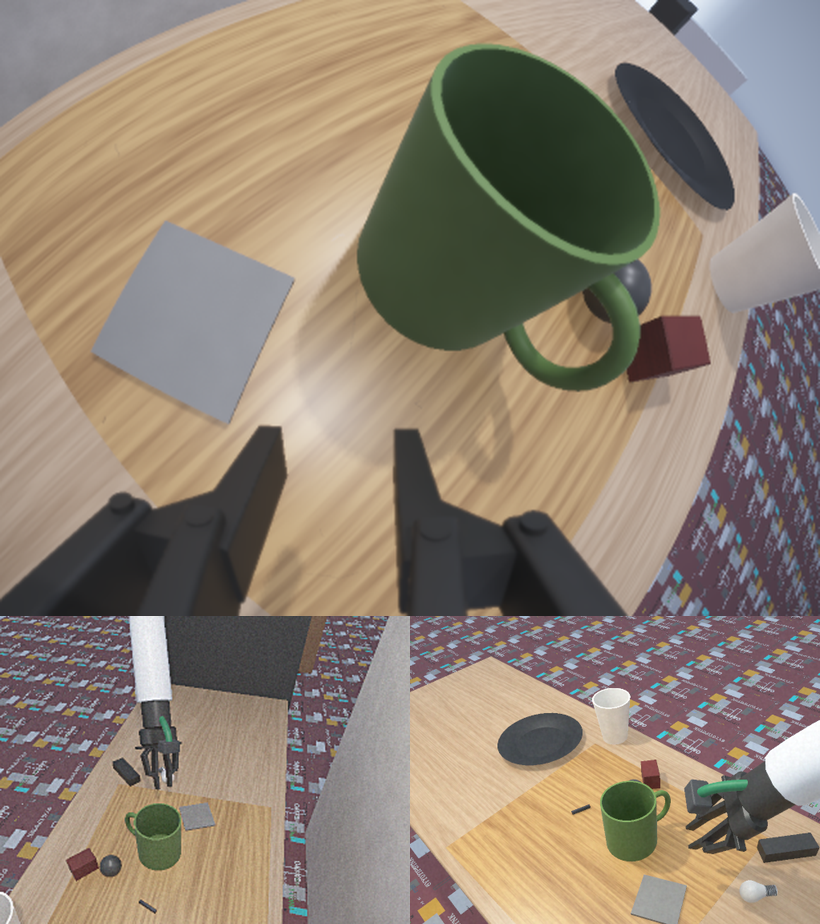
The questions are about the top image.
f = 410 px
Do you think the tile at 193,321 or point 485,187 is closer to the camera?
point 485,187
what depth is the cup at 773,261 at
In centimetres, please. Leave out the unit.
23.5
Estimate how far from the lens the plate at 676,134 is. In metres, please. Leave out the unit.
0.372
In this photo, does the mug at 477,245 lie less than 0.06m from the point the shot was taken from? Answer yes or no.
no
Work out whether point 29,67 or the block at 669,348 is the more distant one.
point 29,67
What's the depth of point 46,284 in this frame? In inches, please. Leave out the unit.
5.4
